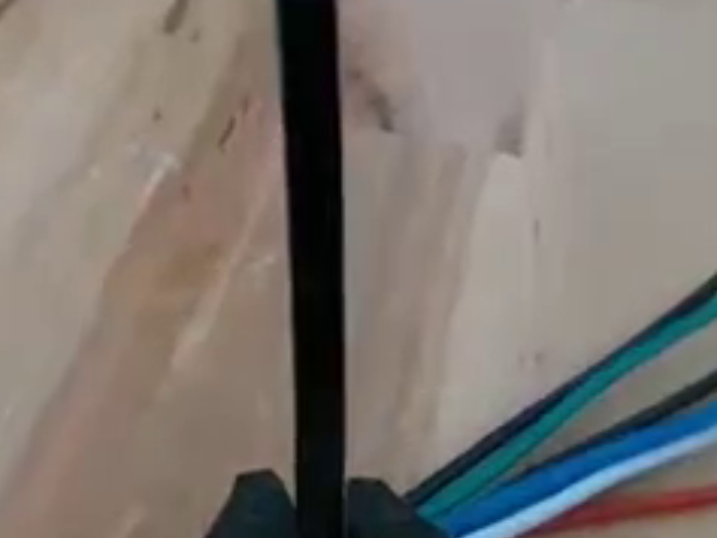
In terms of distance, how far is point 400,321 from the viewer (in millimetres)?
149

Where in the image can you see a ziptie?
(304, 170)

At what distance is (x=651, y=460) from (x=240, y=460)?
0.180 feet

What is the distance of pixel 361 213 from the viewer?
6.54 inches

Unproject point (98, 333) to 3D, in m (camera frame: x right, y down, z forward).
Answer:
(-0.039, 0.010, 0.142)

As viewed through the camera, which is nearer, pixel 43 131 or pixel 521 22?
pixel 43 131

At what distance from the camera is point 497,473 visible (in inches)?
5.17

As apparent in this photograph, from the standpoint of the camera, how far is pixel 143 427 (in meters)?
0.130

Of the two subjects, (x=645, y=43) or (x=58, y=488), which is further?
(x=645, y=43)

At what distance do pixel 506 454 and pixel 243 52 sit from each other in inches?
4.02

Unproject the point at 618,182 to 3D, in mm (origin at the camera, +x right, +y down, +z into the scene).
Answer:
(44, -14, 178)

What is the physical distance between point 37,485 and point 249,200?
63 mm

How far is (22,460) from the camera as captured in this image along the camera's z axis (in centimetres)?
12.5

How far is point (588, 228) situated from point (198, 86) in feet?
0.250

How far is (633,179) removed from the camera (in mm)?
179

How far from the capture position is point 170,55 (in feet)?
0.637

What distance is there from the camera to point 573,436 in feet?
0.452

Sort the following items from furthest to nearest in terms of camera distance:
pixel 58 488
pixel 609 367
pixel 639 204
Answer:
pixel 639 204, pixel 609 367, pixel 58 488
